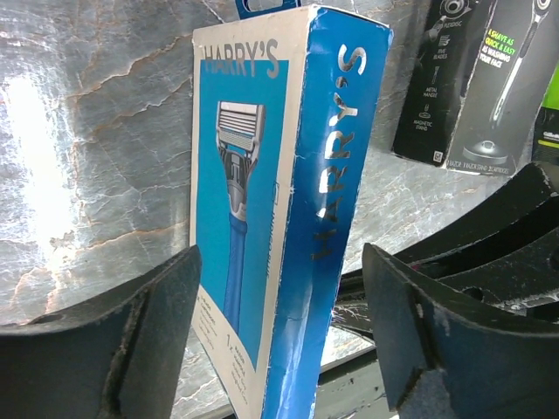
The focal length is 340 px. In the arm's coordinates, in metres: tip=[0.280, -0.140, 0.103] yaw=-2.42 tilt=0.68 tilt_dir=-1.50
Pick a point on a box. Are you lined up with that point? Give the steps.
Box: pixel (487, 57)
Going straight down, the gripper lands at: (280, 253)
Offset right in the picture ≈ 0.178 m
Offset up in the picture ≈ 0.087 m
Picture right, in the arm's axes = (cos(yaw), sin(yaw)) = (cos(-2.42), sin(-2.42)) = (-0.751, -0.661)
Picture up, in the arm's axes = (-sin(yaw), cos(yaw)) = (0.661, -0.751)
Move = offset right * picture right + offset up * picture up = 0.178 * (-0.751, -0.661) + 0.087 * (0.661, -0.751) = (-0.076, -0.183) m
New position = tip + move = (0.280, -0.140) + (-0.076, -0.183) = (0.204, -0.323) m
Length of the move = sqrt((-0.076)^2 + (-0.183)^2) = 0.198 m
Lined up (within 0.02 m)? 0.198 >= 0.02, so no
